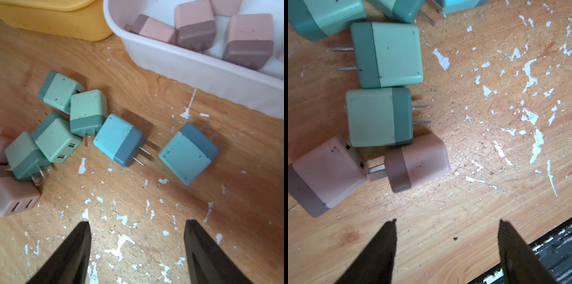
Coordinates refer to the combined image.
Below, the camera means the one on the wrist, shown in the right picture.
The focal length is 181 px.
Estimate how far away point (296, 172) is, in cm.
12.3
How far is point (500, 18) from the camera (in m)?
0.173
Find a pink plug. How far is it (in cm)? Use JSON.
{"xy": [416, 164], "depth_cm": 13.0}
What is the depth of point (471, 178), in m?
0.191
